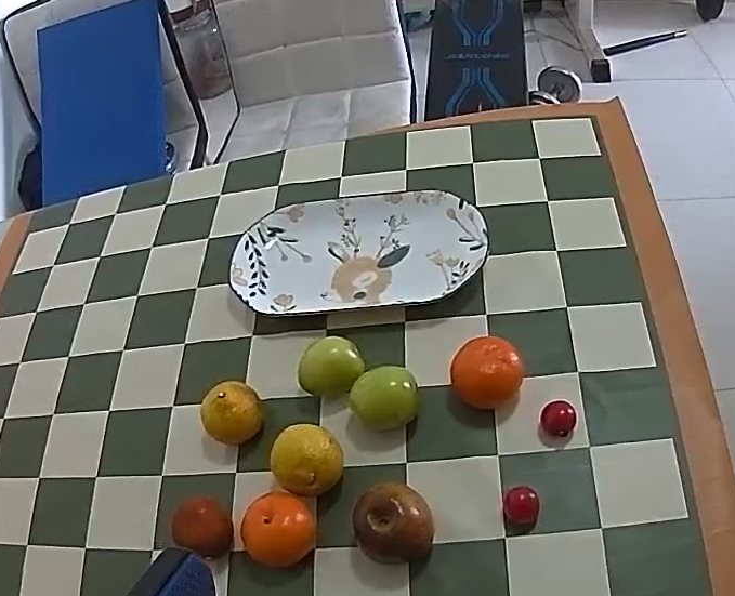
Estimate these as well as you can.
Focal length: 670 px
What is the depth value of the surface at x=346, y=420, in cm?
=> I'd say 60.0 cm.
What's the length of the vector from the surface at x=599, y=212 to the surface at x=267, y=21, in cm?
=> Just about 95.3 cm.
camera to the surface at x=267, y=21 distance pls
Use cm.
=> Estimated at 134.9 cm.
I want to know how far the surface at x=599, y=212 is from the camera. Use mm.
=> Approximately 696 mm.
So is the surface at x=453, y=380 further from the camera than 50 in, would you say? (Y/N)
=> N.
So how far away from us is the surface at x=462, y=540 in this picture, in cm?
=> Looks like 51.0 cm.
